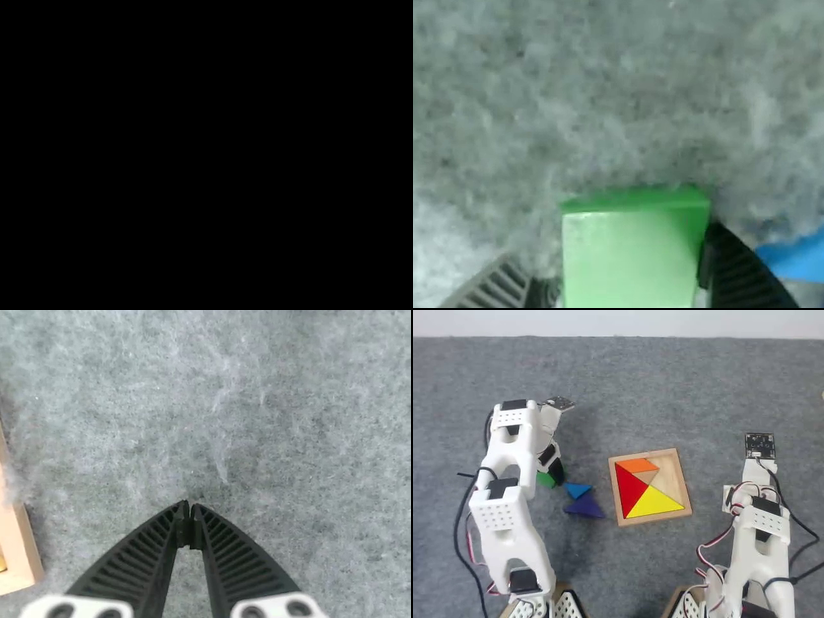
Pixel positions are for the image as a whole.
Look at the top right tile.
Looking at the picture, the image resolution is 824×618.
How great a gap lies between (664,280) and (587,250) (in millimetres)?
21

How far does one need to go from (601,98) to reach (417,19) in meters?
0.035

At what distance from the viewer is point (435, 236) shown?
0.101 metres

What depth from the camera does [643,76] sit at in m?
0.089

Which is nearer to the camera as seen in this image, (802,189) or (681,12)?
(681,12)

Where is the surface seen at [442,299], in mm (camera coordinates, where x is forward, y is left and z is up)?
(110, 43, -36)

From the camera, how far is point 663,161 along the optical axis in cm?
9.9

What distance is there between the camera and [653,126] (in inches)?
3.72

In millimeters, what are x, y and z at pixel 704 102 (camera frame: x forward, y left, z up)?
(93, -17, 10)

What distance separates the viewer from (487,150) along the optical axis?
0.092 meters

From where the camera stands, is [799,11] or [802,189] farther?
[802,189]

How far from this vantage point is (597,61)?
8.6 cm

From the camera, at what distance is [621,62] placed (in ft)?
0.285

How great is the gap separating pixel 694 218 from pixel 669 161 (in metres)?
0.014

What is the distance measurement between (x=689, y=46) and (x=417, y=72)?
0.163 ft

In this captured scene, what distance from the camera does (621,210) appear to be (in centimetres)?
9.8
